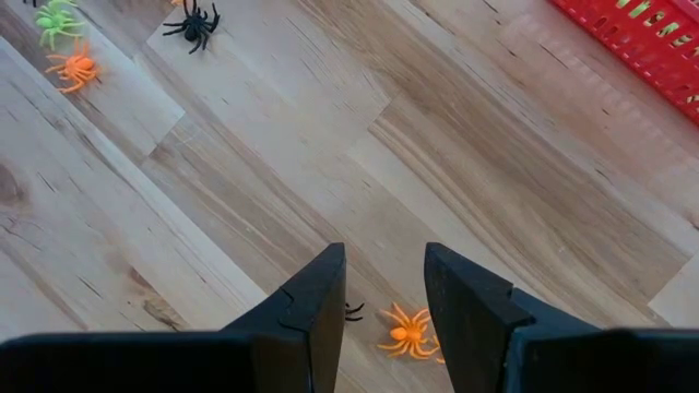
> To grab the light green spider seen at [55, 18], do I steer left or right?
left
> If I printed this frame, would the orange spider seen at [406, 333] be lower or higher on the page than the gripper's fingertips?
lower
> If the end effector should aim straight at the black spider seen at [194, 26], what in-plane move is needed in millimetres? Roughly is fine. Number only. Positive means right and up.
[-107, +78]
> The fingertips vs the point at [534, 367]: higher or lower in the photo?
higher
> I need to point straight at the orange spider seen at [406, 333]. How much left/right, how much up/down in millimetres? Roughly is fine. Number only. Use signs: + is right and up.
[+16, -78]
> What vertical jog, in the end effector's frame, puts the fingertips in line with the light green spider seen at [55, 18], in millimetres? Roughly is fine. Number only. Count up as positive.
+84
